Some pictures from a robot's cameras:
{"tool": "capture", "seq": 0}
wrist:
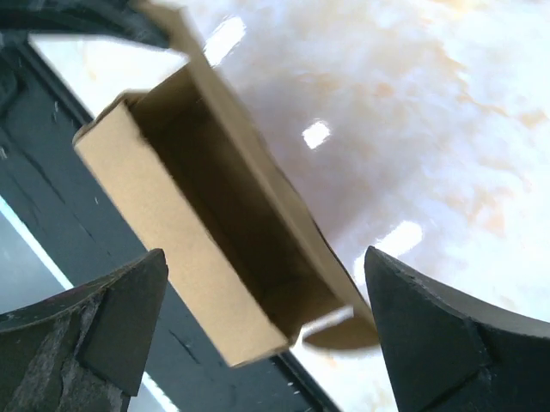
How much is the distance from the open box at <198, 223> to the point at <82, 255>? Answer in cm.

20.9 cm

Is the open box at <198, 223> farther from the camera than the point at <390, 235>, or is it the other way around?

The point at <390, 235>

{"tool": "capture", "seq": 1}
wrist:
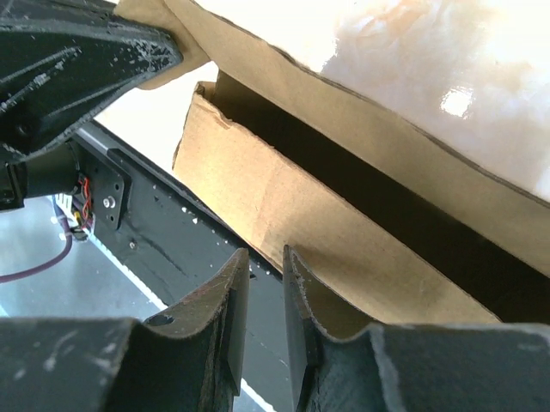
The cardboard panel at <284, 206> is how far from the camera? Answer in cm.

14.5 cm

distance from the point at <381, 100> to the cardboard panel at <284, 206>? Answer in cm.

10.6 cm

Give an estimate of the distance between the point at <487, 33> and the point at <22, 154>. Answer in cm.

22.7 cm

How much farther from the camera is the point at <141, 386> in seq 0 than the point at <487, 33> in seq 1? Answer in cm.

17.6 cm

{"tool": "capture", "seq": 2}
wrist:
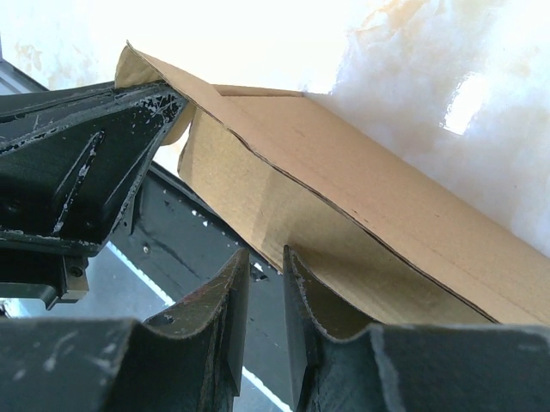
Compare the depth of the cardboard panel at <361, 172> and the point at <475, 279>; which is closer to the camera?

The point at <475, 279>

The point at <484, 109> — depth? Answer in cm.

17.2 cm

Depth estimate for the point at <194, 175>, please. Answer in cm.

16.9 cm

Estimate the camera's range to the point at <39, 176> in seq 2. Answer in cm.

13.2 cm

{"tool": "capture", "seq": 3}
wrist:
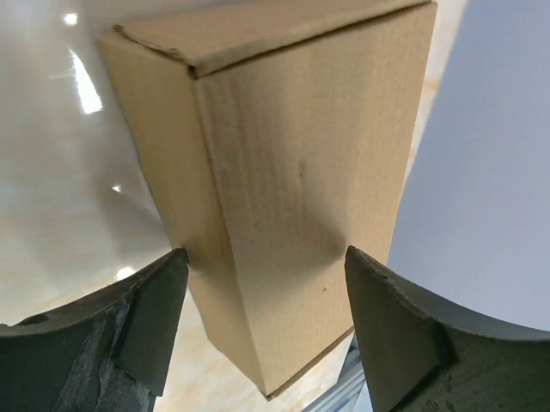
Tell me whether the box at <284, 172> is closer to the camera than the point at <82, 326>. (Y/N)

N

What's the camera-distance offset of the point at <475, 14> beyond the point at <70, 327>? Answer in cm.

15.9 cm

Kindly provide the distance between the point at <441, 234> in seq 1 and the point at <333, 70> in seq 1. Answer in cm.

12.1 cm

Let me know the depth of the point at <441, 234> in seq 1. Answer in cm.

18.7 cm

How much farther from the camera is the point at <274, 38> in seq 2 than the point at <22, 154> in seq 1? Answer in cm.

9.0 cm

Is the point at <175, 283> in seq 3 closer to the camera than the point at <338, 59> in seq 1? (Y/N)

Y

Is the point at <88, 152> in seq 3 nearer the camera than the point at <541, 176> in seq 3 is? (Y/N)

Y

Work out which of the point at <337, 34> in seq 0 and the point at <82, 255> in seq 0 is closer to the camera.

The point at <337, 34> in seq 0

